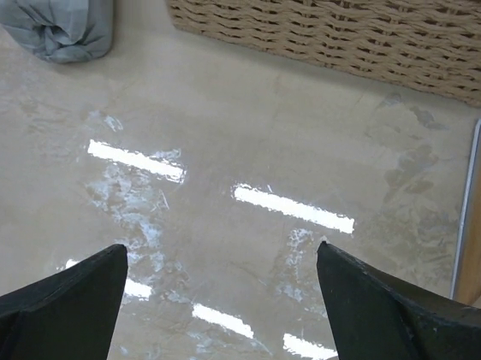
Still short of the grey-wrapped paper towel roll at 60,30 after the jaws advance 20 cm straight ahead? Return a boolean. true
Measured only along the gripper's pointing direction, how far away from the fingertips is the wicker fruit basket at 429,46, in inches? 8.1 in
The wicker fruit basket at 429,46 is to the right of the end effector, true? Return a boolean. true
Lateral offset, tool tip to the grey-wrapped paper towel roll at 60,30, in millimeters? left by 162 mm
